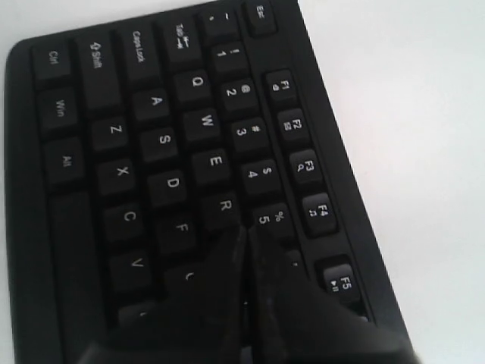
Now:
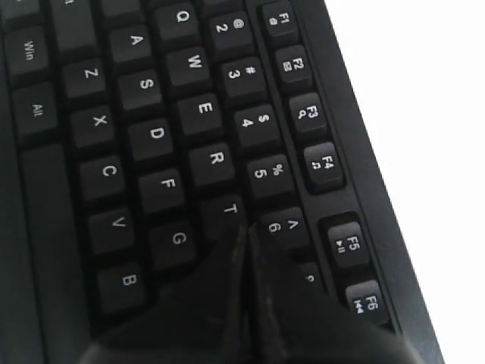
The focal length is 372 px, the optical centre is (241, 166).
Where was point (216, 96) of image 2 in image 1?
[225, 151]
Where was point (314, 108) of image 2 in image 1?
[310, 162]
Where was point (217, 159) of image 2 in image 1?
[225, 206]
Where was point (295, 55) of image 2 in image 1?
[295, 117]
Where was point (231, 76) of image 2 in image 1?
[239, 133]
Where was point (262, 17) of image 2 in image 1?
[266, 83]
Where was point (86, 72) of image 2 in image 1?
[111, 128]
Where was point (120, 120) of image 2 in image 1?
[140, 170]
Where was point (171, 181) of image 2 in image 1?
[185, 226]
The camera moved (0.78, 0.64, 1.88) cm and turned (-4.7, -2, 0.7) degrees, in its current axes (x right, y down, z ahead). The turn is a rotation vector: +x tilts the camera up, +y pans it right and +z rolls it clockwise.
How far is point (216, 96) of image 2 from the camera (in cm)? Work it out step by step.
In image 1: (225, 151)
Lens distortion: small
Corrected for the turn = (225, 151) rotated by (4.7, 2, -0.7) degrees = (238, 120)
Disparity in y = 120 - 96 = 24 px
Pixels from centre = 120 - 166 = -46 px
Depth = (focal length * move down - pixels from centre * move ahead) / disparity = (372 * 0.64 - (-46) * 1.88) / 24 = (238.08 - (-86.48)) / 24 = 324.56 / 24 = 13.5 cm
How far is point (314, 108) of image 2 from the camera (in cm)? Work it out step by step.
In image 1: (310, 162)
Lens distortion: small
Corrected for the turn = (310, 162) rotated by (4.7, 2, -0.7) degrees = (324, 130)
Disparity in y = 130 - 108 = 22 px
Pixels from centre = 130 - 166 = -36 px
Depth = (focal length * move down - pixels from centre * move ahead) / disparity = (372 * 0.64 - (-36) * 1.88) / 22 = (238.08 - (-67.68)) / 22 = 305.76 / 22 = 13.9 cm
